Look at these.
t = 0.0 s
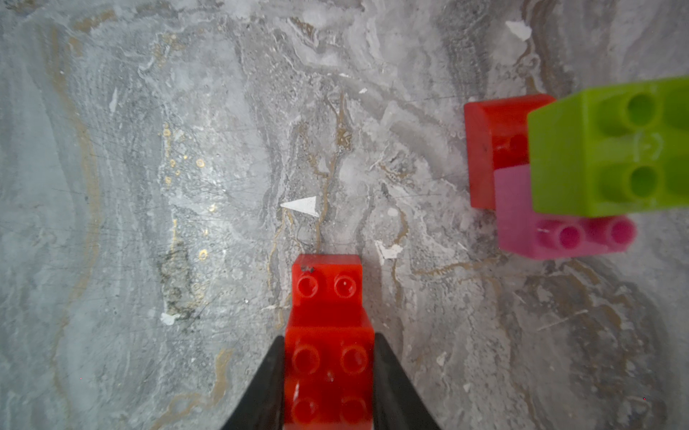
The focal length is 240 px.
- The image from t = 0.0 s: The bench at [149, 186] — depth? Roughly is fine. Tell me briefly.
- 128 mm from the camera.
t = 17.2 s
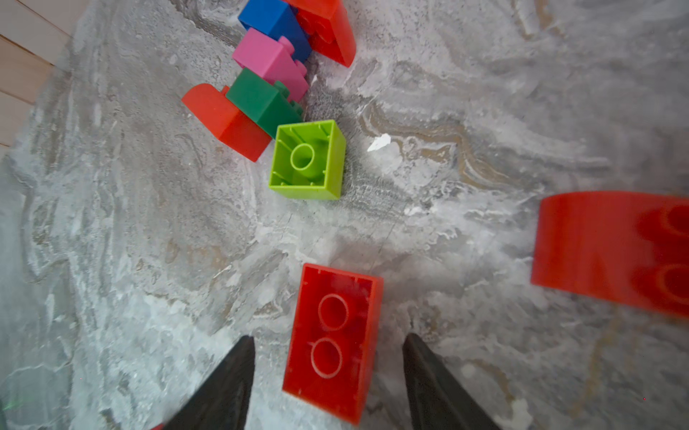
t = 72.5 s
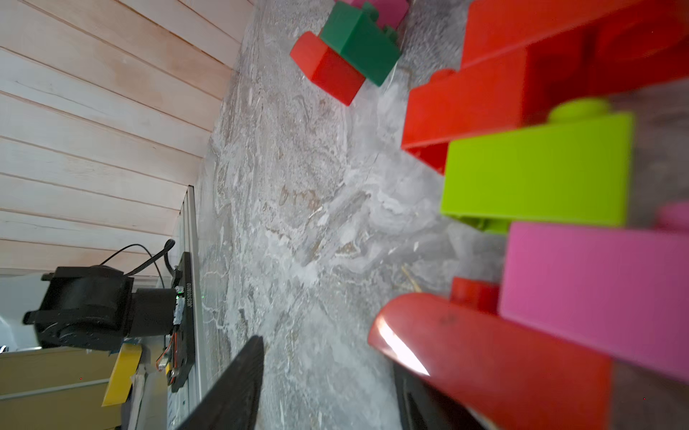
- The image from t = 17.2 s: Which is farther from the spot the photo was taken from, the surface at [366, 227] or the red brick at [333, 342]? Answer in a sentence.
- The surface at [366, 227] is more distant.
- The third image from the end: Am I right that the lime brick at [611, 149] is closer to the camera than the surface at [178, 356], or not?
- yes
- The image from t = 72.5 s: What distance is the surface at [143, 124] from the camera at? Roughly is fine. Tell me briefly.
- Somewhere near 478 mm.
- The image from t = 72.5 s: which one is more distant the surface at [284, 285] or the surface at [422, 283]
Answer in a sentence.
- The surface at [284, 285] is deeper.
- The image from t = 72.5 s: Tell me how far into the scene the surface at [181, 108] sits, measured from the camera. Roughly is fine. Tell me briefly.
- 492 mm.
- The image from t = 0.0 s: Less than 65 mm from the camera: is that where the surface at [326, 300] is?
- no
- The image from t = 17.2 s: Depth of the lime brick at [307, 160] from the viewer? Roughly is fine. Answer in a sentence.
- It's roughly 124 mm from the lens.
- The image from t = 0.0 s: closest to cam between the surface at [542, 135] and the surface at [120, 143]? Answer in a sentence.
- I'd say the surface at [542, 135].
